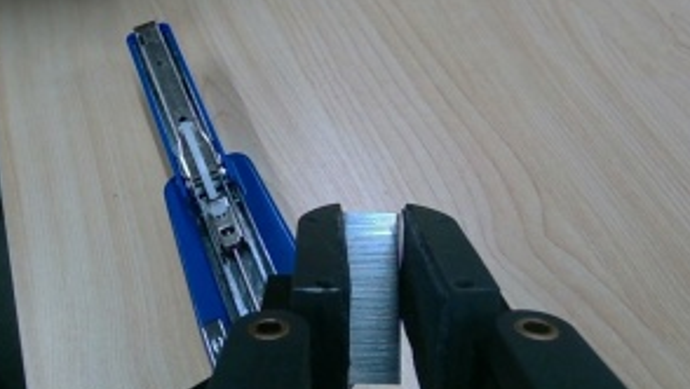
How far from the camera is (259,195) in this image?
0.829 feet

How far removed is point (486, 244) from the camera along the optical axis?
0.818 feet

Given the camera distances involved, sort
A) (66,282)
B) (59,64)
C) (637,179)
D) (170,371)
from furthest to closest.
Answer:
(59,64) → (637,179) → (66,282) → (170,371)

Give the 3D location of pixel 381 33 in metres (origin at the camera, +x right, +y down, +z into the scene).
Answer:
(0.023, -0.101, 0.325)

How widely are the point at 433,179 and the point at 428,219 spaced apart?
0.578 feet

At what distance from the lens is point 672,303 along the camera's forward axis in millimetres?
232

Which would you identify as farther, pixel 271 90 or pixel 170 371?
pixel 271 90

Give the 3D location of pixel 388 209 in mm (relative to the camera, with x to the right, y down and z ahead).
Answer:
(22, 8, 262)

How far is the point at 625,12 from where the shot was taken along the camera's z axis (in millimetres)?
328

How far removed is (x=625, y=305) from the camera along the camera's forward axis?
23.2 cm

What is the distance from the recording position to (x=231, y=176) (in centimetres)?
24.0

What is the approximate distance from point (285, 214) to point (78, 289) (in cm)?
10.8

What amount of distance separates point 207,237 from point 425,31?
19.2cm

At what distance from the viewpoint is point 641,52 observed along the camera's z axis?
310 millimetres

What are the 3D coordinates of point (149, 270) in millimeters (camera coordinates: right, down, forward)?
(-97, 38, 247)

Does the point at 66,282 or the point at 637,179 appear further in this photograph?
the point at 637,179

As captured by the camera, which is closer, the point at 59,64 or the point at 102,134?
the point at 102,134

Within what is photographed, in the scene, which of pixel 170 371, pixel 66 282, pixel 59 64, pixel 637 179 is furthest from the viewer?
pixel 59 64

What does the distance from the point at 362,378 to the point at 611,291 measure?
0.188 metres

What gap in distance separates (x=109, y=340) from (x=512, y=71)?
0.262 metres

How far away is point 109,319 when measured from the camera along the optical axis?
0.770 feet

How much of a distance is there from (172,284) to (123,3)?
0.709 ft

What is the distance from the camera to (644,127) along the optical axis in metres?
0.282
